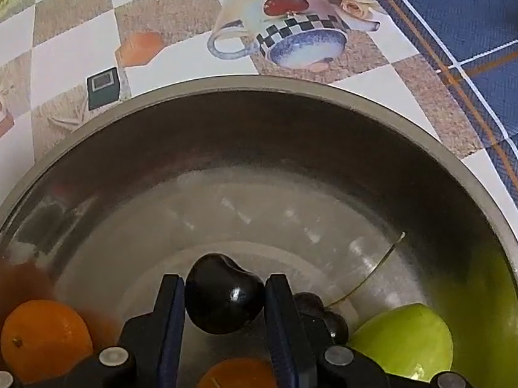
Numbering them 1 and 2 from the left in this photo, which gets number 1, the green apple @ (407, 339) or the dark fruit @ (223, 294)? the dark fruit
Reading across the image the way English is read, which one comes later, the green apple @ (407, 339) or the dark fruit @ (223, 294)? the green apple
